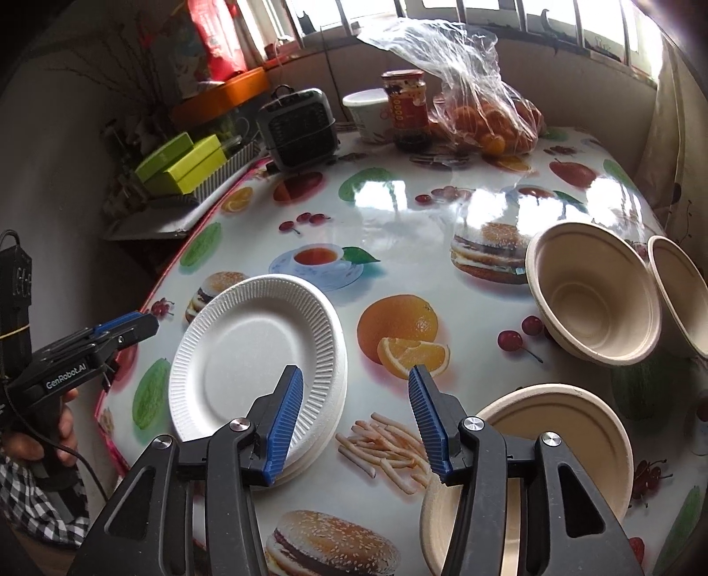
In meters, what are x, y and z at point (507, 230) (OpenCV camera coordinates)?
(0.162, -0.074, 0.248)

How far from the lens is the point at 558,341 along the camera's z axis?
14.6 centimetres

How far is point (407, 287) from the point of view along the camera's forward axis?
9.30 inches

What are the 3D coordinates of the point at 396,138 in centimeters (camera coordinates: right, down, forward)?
(7.0, -26.8, 38.8)

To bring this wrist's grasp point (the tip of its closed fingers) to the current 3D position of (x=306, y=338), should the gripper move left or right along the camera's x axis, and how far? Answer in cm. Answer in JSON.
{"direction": "left", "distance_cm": 3.7}

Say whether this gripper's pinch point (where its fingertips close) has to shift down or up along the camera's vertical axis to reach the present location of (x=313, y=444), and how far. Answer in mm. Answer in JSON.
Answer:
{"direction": "down", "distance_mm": 56}

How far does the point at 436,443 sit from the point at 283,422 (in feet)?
0.17

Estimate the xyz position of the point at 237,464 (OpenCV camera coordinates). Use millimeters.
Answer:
(-31, 44, 59)

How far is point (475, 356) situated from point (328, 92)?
0.74 m

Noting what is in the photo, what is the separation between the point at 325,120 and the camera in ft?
1.22

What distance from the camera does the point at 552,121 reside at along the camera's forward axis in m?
0.39

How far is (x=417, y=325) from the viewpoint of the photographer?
0.699 feet

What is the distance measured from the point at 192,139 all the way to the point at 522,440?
35.16 inches

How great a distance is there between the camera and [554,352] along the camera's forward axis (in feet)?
0.55

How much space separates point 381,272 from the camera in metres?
0.25

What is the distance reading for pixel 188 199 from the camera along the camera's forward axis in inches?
19.25

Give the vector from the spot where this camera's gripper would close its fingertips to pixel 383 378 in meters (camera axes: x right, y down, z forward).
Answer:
(0.021, 0.021, 0.066)

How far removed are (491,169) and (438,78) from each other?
26.3 cm

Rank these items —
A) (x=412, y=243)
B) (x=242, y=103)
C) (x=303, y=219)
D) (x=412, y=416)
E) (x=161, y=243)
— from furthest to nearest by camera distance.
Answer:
(x=161, y=243) → (x=242, y=103) → (x=303, y=219) → (x=412, y=243) → (x=412, y=416)

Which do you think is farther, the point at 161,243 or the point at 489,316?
the point at 161,243

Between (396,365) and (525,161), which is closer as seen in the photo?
(396,365)

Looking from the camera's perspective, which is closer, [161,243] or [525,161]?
[525,161]

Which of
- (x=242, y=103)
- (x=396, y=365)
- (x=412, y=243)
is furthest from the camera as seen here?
(x=242, y=103)

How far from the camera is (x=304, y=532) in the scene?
0.448 feet

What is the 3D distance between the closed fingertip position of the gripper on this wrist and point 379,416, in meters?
0.07

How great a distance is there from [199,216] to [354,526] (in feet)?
1.93

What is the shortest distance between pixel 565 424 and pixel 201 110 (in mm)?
872
